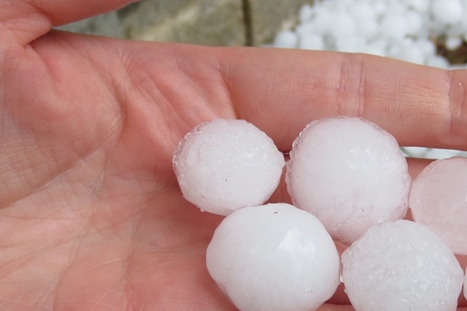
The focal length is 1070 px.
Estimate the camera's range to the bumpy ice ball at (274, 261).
About 20.5 cm

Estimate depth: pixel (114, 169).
About 22.8 cm

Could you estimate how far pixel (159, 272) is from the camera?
About 21.3 cm

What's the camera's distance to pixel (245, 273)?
About 20.3 cm

